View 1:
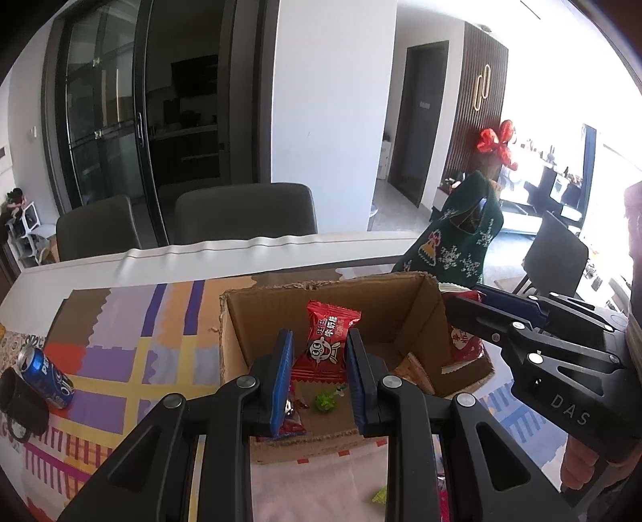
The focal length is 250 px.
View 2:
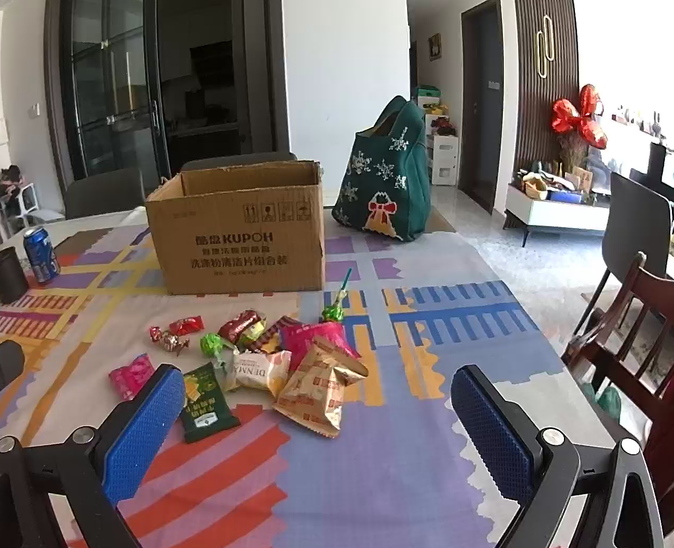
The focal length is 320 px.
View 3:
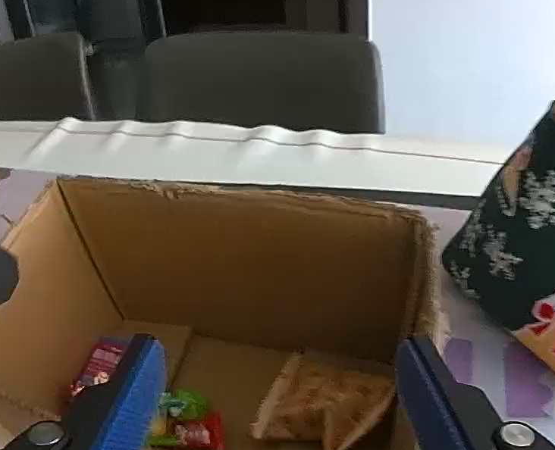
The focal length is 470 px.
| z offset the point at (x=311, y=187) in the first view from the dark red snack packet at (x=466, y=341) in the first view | 110.2 centimetres |
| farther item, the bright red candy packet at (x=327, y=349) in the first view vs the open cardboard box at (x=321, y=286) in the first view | the open cardboard box |
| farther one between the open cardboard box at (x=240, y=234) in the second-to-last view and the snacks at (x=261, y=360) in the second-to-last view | the open cardboard box |
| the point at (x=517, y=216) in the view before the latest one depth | 224.2 centimetres |
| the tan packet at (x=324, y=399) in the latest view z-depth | 27.4 centimetres |
